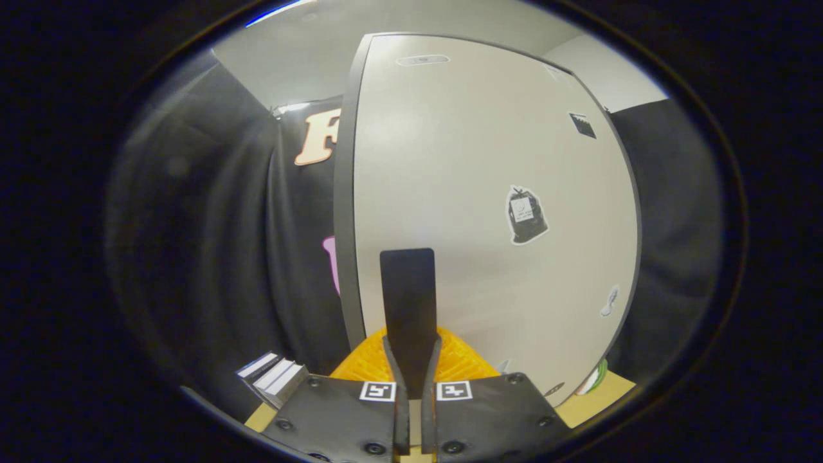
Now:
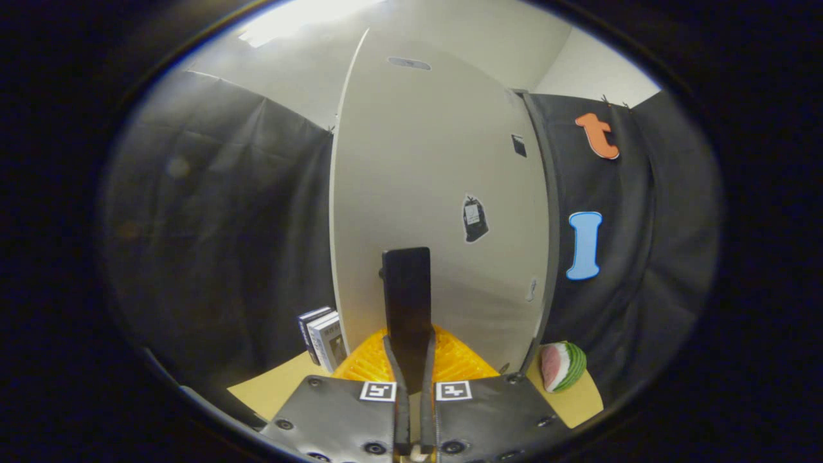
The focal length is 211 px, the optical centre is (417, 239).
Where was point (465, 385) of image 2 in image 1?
on the gripper
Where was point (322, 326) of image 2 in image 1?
[278, 393]
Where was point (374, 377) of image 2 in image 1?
on the gripper
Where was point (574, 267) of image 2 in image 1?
hidden
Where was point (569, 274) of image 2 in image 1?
hidden
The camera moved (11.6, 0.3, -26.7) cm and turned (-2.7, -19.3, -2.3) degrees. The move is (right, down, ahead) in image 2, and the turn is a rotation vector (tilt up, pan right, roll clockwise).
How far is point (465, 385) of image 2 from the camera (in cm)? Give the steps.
In image 1: it moves with the camera, so can't triangulate
Depth: about 6.4 cm
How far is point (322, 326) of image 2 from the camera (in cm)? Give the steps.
In image 1: (278, 393)
Lens distortion: too large to triangulate
Depth: about 59.4 cm
